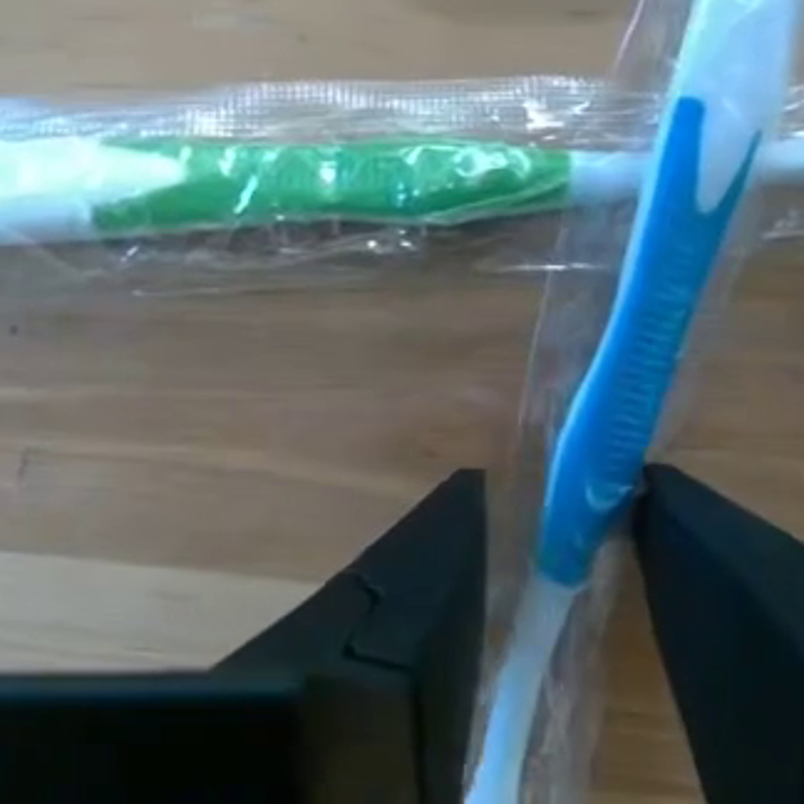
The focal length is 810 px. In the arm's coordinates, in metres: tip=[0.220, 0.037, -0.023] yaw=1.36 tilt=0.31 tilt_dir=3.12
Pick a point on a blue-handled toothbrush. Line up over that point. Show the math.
Blue-handled toothbrush: at (646, 333)
Where the gripper would land: (576, 495)
Gap right in the image ≈ 0.006 m
Gap up in the image ≈ 0.023 m
Image right, in the arm's axes = (cos(yaw), sin(yaw)) = (cos(1.36), sin(1.36)) = (0.209, 0.978)
Image up, in the arm's axes = (-sin(yaw), cos(yaw)) = (-0.978, 0.209)
Move = gap right × image right + gap up × image up = 0.006 × (0.209, 0.978) + 0.023 × (-0.978, 0.209) = (-0.021, 0.011) m
New position = tip + move = (0.220, 0.037) + (-0.021, 0.011) = (0.199, 0.048) m
Length of the move = √((-0.021)² + 0.011²) = 0.024 m
Lined up before the move (within 0.02 m)? 0.024 ≥ 0.02, so no
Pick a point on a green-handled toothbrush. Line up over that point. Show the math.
Green-handled toothbrush: at (313, 179)
Where the gripper would land: (576, 495)
Gap right in the image ≈ -0.032 m
Gap up in the image ≈ 0.041 m
Image right, in the arm's axes = (cos(yaw), sin(yaw)) = (cos(1.36), sin(1.36)) = (0.209, 0.978)
Image up, in the arm's axes = (-sin(yaw), cos(yaw)) = (-0.978, 0.209)
Move = gap right × image right + gap up × image up = -0.032 × (0.209, 0.978) + 0.041 × (-0.978, 0.209) = (-0.047, -0.023) m
New position = tip + move = (0.220, 0.037) + (-0.047, -0.023) = (0.173, 0.014) m
Length of the move = √((-0.047)² + (-0.023)²) = 0.052 m
Lined up before the move (within 0.02 m)? 0.052 ≥ 0.02, so no
